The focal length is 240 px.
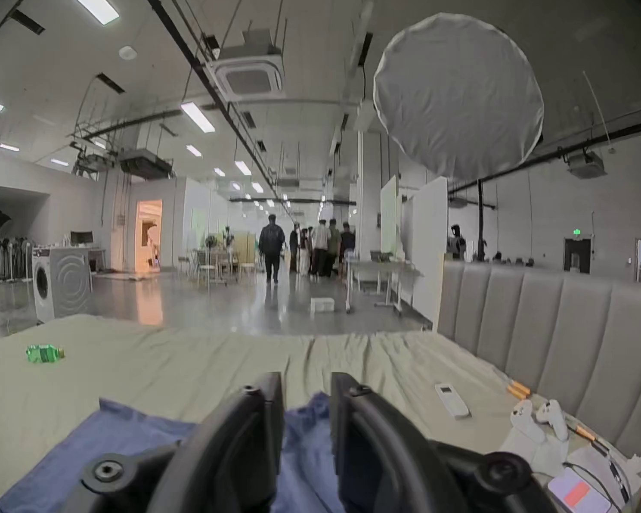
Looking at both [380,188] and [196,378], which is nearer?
[196,378]

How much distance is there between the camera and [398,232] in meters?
3.98

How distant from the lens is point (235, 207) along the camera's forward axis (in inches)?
304.74

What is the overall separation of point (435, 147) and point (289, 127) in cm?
722.6

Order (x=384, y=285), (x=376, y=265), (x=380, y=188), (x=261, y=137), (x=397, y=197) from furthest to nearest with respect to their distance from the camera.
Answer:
(x=261, y=137) → (x=380, y=188) → (x=384, y=285) → (x=397, y=197) → (x=376, y=265)

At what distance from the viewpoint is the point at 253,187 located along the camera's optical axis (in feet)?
26.14

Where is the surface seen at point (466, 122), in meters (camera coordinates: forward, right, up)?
(0.915, 0.689, 0.637)

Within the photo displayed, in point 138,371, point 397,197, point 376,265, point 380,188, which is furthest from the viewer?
point 380,188

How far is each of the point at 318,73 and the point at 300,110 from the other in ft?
5.46

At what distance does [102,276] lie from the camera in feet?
16.47

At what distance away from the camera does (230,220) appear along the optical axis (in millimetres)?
7722

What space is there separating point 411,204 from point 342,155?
4.46 metres

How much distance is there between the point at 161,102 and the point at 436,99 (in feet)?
22.91

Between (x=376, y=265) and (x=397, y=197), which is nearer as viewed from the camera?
(x=376, y=265)

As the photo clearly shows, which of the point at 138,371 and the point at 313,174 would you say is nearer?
the point at 138,371

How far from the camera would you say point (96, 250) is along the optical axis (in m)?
5.29

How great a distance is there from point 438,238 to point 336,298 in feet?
7.20

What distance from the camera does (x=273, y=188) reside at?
7.87 m

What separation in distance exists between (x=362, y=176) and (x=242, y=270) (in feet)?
14.21

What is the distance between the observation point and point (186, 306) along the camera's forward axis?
3315 mm

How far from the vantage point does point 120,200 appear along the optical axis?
5.87 m

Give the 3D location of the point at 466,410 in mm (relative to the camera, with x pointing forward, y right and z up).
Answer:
(442, 357, -360)

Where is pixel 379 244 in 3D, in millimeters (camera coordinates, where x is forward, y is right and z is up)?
(6045, 1485, 322)
